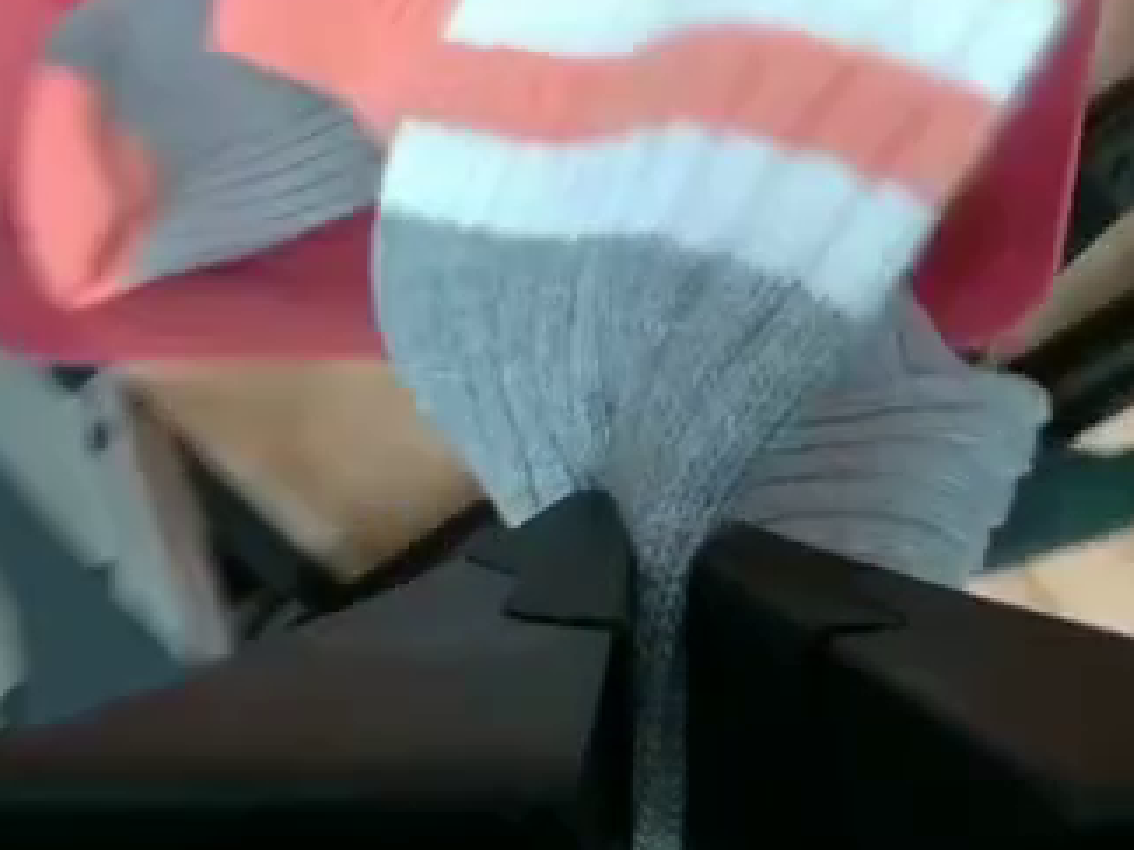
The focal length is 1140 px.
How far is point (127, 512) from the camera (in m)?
0.32
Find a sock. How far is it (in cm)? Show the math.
Location: (197, 159)
Endpoints: (84, 2), (233, 256)
Size in pixels = sqrt((233 - 84)**2 + (256 - 2)**2) = 294 px
Physical size ~ 7.6 cm
Distance from the camera = focal length * physical size / size in pixels = 1140 * 7.6 / 294 = 29.5 cm
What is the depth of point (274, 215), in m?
0.30
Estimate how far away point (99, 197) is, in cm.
29.4
